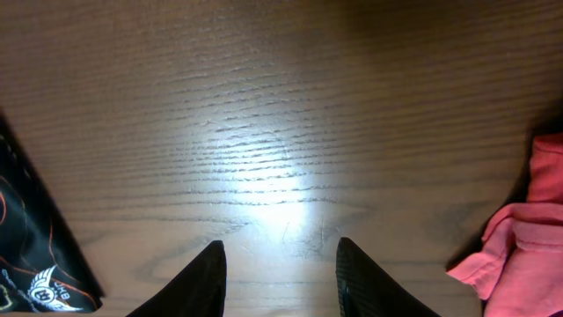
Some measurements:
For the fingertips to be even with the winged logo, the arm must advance 9.5cm.
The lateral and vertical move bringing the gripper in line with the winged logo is 20.0cm to the left and 13.3cm down.
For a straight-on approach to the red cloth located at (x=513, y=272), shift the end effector 15.5cm to the right and 7.6cm down.
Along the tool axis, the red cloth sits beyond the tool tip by 6.8cm.
